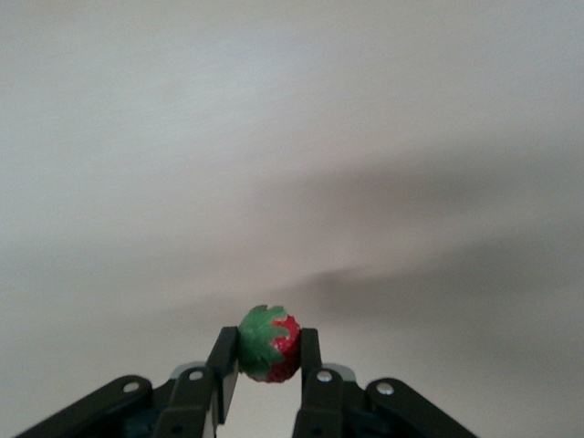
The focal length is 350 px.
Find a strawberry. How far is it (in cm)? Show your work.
Pixel: (268, 351)
Endpoints: (269, 308), (269, 381)
Apparent size = 381 − 308 = 73 px
Actual size ≈ 2.9 cm
Distance = focal length × actual size / apparent size = 350 × 2.9 / 73 = 13.9 cm
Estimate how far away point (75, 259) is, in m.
0.23
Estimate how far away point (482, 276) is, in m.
0.21
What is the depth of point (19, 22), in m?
0.20
